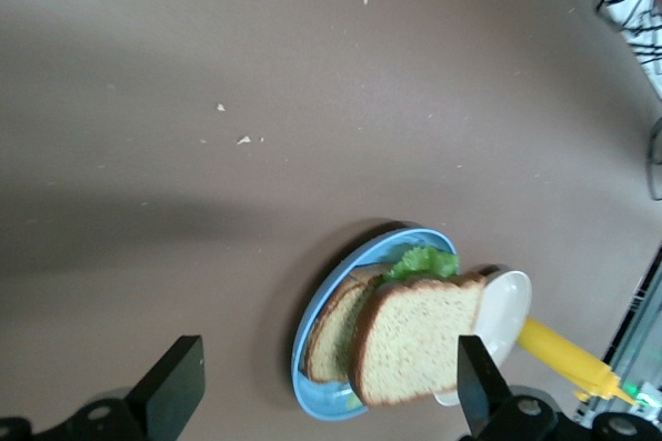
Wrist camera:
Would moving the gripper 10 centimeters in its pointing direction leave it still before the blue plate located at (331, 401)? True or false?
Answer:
true
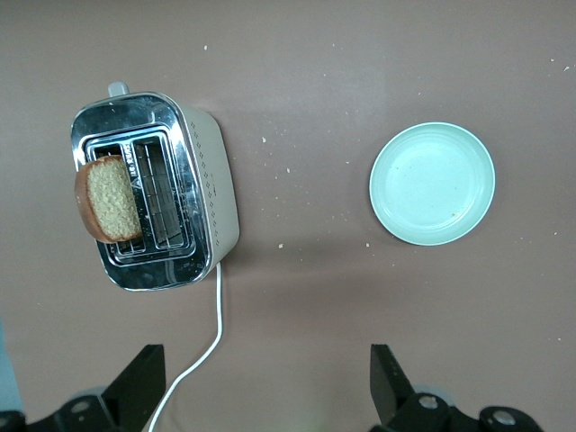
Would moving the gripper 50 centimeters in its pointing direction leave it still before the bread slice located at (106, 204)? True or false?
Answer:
false
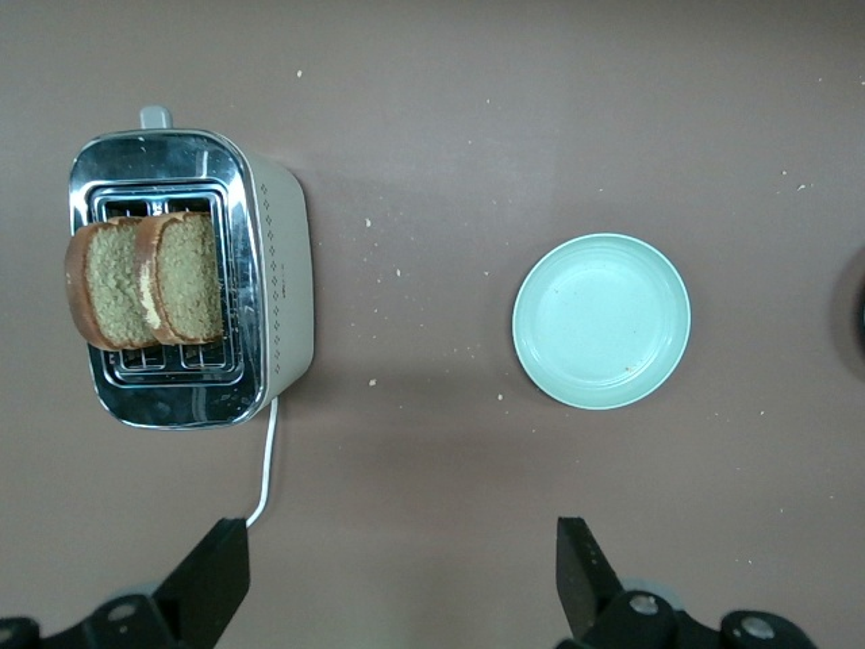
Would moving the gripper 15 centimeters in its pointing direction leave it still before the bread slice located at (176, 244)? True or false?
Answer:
true
